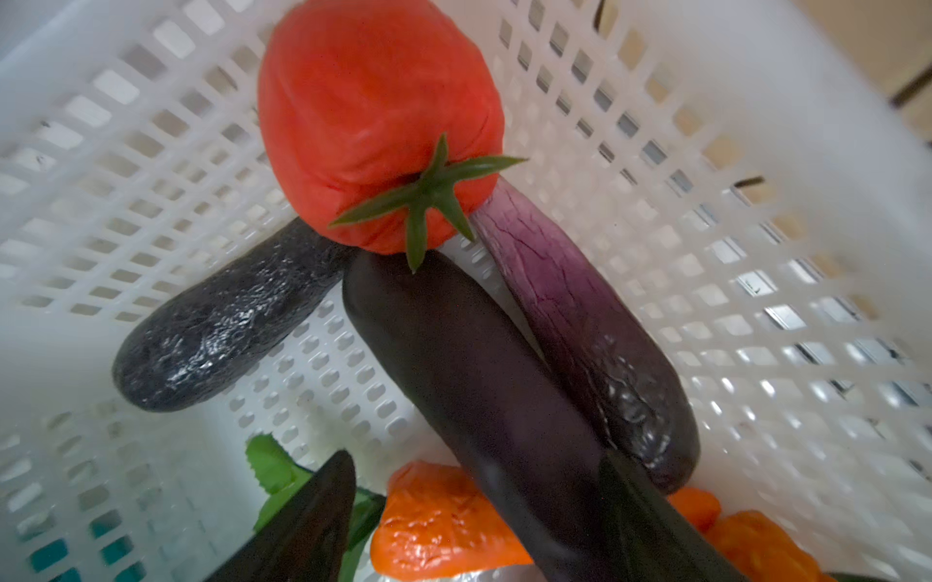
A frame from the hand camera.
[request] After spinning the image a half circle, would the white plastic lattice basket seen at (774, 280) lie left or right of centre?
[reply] left
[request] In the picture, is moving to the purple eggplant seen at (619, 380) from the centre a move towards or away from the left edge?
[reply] away from
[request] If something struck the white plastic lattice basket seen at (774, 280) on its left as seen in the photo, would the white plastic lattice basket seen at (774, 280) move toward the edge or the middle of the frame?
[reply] the edge
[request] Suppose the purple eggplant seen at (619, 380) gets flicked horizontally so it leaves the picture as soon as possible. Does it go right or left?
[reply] right
